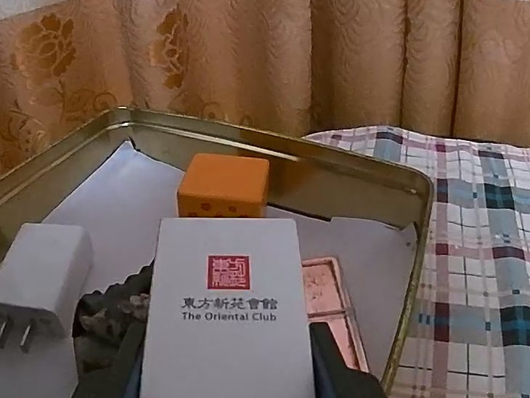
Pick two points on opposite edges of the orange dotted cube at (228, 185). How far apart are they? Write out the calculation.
True size: about 4.1 cm
Edges: (180, 185), (267, 185)
Size in pixels = 267 - 180 = 87 px
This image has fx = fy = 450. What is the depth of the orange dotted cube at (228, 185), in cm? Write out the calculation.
Depth = focal length * true size / size in pixels = 450 * 4.1 / 87 = 21.2 cm
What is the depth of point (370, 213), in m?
0.23
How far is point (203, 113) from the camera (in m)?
0.48
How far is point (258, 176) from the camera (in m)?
0.21
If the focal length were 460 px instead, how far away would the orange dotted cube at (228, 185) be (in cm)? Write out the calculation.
Depth = focal length * true size / size in pixels = 460 * 4.1 / 87 = 21.7 cm
